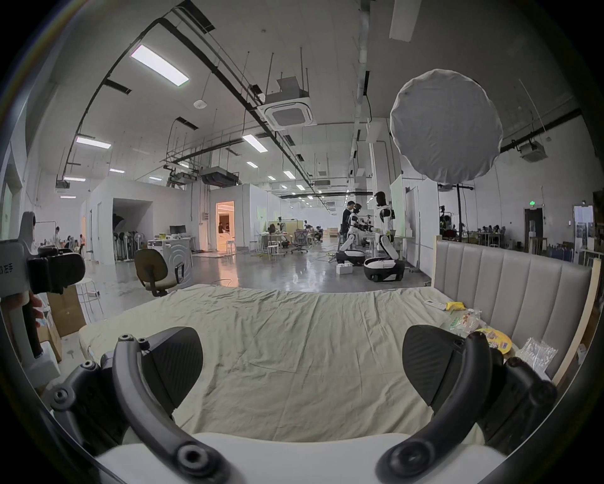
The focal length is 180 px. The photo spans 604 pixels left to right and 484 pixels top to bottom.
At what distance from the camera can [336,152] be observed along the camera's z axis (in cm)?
812.7

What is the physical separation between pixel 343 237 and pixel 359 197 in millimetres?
3825

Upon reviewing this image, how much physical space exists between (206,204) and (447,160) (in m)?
8.725

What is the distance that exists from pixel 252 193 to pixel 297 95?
5.472 m

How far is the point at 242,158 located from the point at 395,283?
327.56 inches

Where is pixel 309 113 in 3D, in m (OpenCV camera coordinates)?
(0.146, -2.610, 3.042)

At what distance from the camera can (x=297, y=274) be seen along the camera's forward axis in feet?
12.688

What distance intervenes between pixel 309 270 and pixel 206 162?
6.983m

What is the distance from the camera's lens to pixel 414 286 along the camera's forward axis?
241.8 cm

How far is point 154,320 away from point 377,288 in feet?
8.917

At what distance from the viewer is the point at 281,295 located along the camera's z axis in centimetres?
119.6

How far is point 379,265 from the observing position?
2841mm

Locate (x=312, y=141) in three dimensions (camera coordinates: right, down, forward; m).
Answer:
(0.466, -4.664, 7.501)

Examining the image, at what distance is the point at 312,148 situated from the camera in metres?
7.920

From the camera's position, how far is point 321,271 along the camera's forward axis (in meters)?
3.970

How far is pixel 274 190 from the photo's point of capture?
27.421 ft

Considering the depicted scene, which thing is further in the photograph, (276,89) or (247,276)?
(276,89)

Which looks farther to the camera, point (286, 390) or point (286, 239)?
point (286, 239)

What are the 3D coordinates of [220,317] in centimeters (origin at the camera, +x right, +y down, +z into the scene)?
(-43.6, 40.1, 83.9)

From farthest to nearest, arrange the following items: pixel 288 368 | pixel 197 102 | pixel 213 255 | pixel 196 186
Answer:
pixel 196 186 → pixel 213 255 → pixel 197 102 → pixel 288 368

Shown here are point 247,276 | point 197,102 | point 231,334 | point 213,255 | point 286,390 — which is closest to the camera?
point 286,390

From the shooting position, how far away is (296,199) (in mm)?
8102

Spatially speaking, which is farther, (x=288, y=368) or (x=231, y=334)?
(x=231, y=334)
